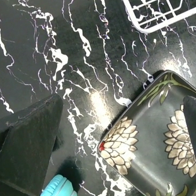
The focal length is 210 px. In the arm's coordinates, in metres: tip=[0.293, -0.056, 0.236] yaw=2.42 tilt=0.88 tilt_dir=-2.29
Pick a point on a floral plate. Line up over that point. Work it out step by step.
Floral plate: pixel (157, 155)
Going straight down, the gripper lands at: (124, 83)
Gap right in the image ~ 0.058 m
Gap up in the image ~ -0.127 m
Image right, in the arm's axes = (cos(yaw), sin(yaw)) = (cos(2.42), sin(2.42)) = (-0.751, 0.661)
Image up, in the arm's axes = (-sin(yaw), cos(yaw)) = (-0.661, -0.751)
Move = gap right * image right + gap up * image up = 0.058 * (-0.751, 0.661) + (-0.127) * (-0.661, -0.751) = (0.040, 0.134) m
Target = tip + move = (0.293, -0.056) + (0.040, 0.134) = (0.333, 0.078) m
Distance to move = sqrt(0.040**2 + 0.134**2) = 0.140 m
Lined up before the move (within 0.02 m)? 0.140 >= 0.02, so no
